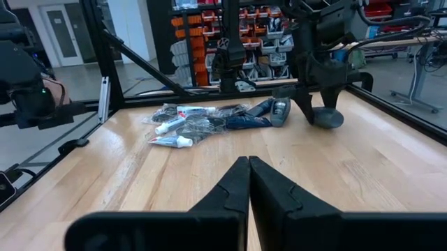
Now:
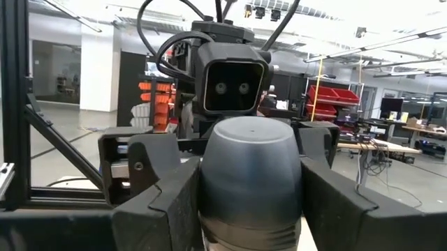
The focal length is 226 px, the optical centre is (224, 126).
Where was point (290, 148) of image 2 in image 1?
moved
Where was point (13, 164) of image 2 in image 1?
[108, 77]
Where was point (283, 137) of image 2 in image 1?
moved
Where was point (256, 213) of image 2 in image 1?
moved
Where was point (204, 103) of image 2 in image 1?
moved
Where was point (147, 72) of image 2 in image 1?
[175, 7]
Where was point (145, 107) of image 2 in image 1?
[182, 44]
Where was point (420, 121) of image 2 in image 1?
out of view
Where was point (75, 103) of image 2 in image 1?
[117, 59]
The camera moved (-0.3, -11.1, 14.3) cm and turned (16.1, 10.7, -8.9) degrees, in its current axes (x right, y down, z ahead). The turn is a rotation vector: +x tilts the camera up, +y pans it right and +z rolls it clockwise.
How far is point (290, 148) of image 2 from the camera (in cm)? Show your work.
In image 1: it moved, so can't triangulate
Depth ≈ 8.6 cm
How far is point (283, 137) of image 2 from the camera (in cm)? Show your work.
In image 1: it moved, so can't triangulate
Depth ≈ 8.6 cm
